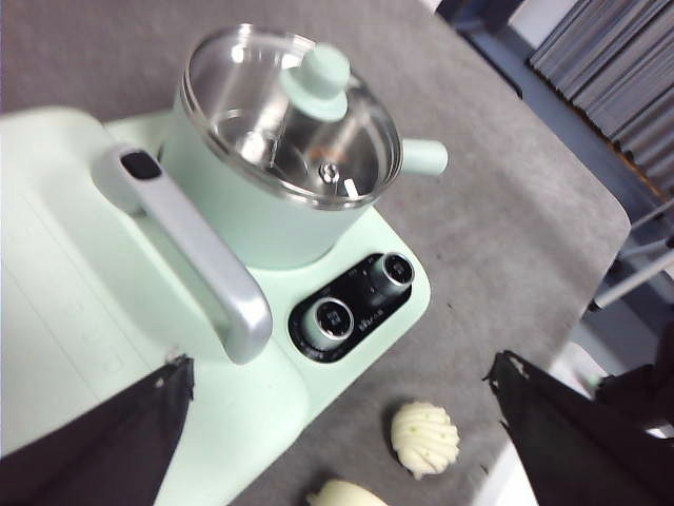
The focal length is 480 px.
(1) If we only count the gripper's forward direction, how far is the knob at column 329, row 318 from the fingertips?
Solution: approx. 0.19m
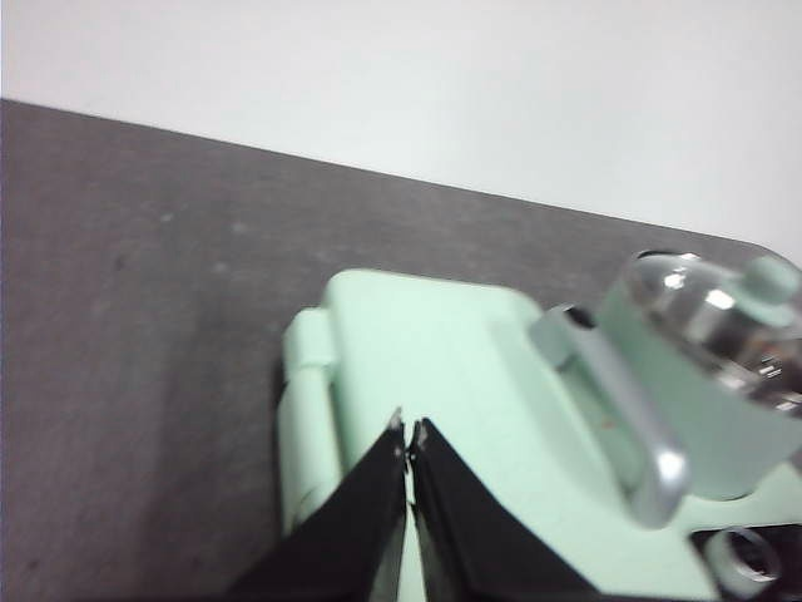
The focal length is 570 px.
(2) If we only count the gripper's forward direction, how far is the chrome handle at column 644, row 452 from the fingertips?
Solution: approx. 0.13m
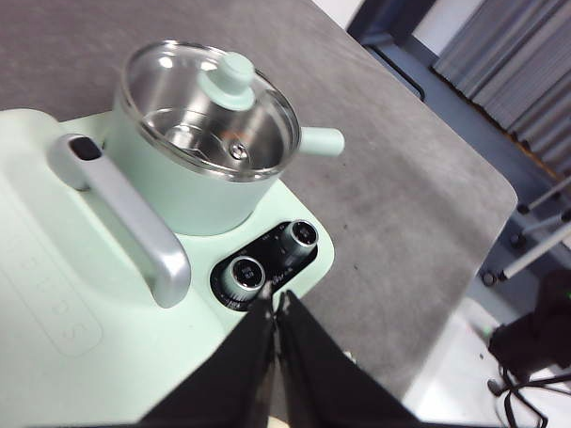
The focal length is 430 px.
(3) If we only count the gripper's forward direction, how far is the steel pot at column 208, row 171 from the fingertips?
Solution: approx. 0.20m
